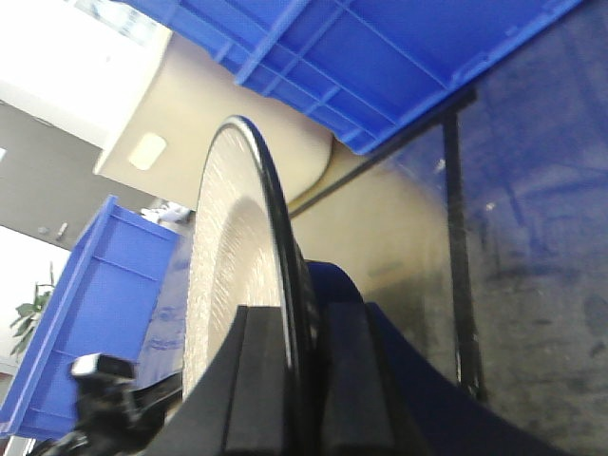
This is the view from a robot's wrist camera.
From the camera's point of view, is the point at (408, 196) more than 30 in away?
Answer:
no
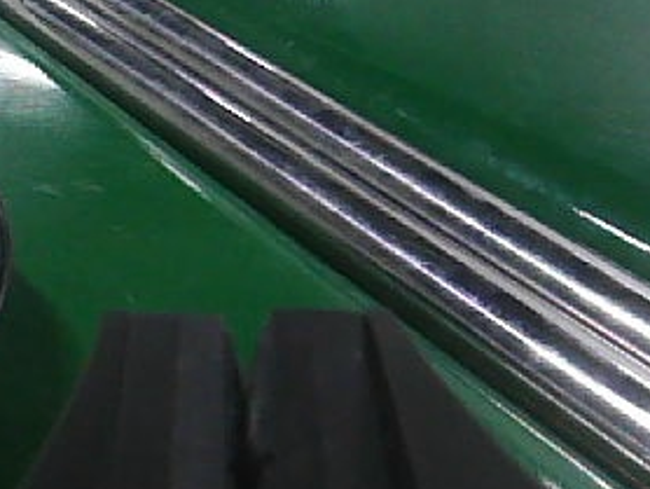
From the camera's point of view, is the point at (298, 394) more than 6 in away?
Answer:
no
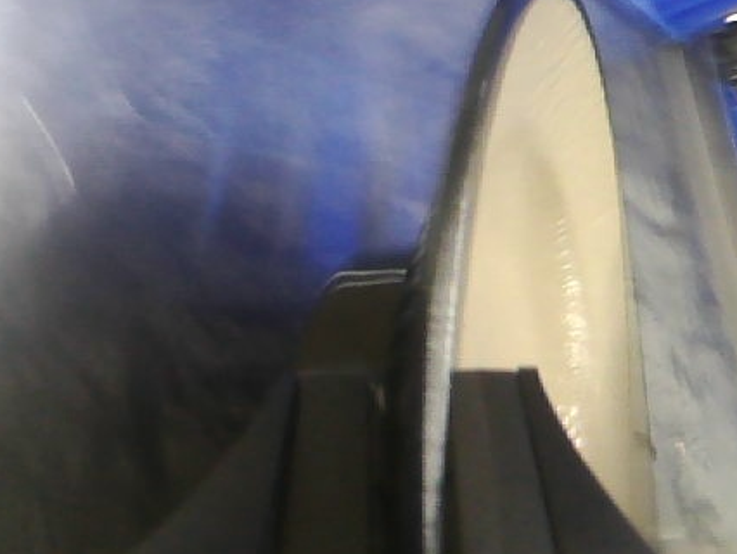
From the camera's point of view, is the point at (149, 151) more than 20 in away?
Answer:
no
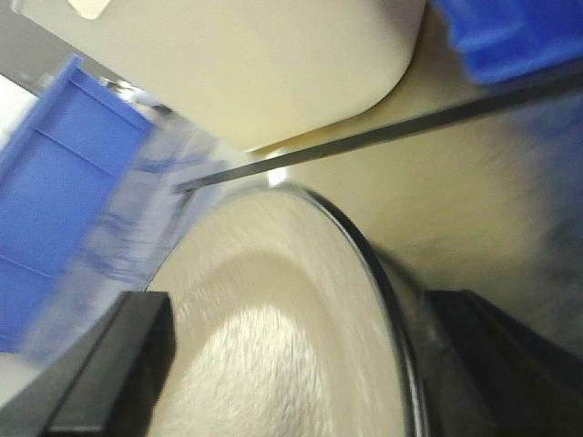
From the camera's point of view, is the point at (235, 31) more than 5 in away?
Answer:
yes
